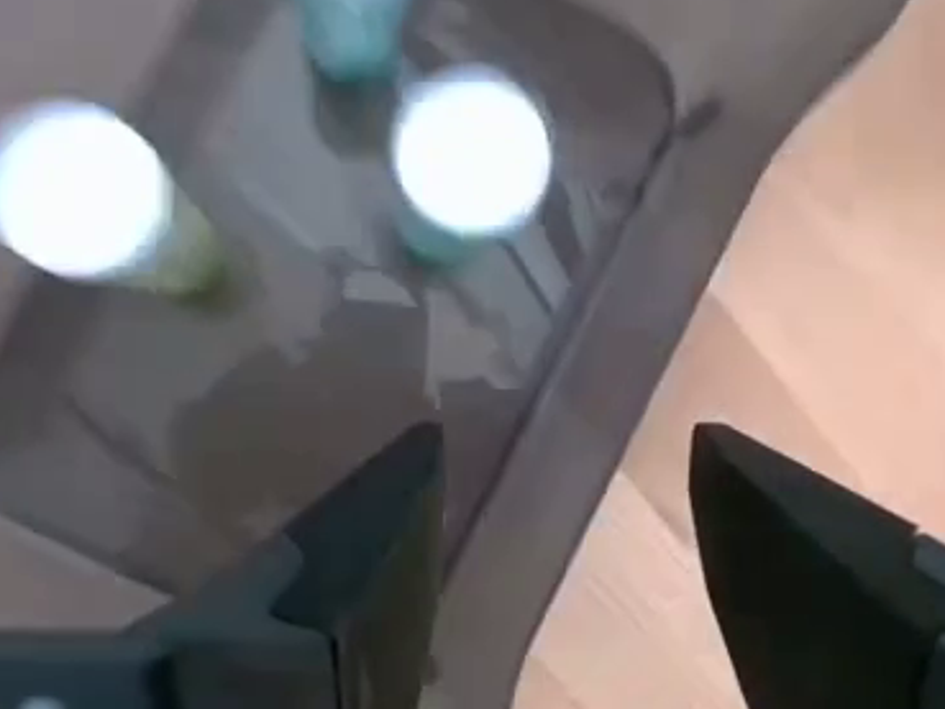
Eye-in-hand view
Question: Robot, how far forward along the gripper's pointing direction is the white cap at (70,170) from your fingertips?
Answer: 0.041 meters.

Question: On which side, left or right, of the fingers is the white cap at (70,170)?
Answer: Left.

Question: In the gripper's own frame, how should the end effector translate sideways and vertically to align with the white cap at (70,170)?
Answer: Left: 0.079 meters, up: 0.034 meters.

